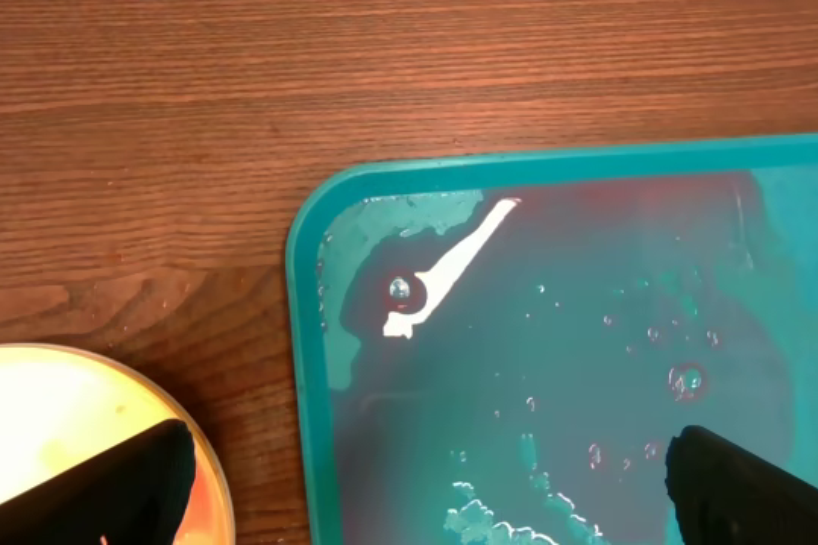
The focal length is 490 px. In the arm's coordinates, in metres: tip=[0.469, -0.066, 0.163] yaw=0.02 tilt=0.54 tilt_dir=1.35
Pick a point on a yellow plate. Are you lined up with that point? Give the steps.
Yellow plate: at (37, 424)
Where the gripper would land: (385, 358)
Gap right in the picture ≈ -0.161 m
Gap up in the picture ≈ -0.029 m
Picture right, in the arm's axes = (cos(yaw), sin(yaw)) = (cos(0.02), sin(0.02)) = (1.000, 0.020)
Picture up, in the arm's axes = (-sin(yaw), cos(yaw)) = (-0.020, 1.000)
Move = gap right * picture right + gap up * picture up = -0.161 * (1.000, 0.020) + (-0.029) * (-0.020, 1.000) = (-0.160, -0.032) m
New position = tip + move = (0.469, -0.066) + (-0.160, -0.032) = (0.309, -0.098) m
Distance to move = sqrt((-0.160)^2 + (-0.032)^2) = 0.163 m
Lined up (within 0.02 m)? 0.163 >= 0.02, so no
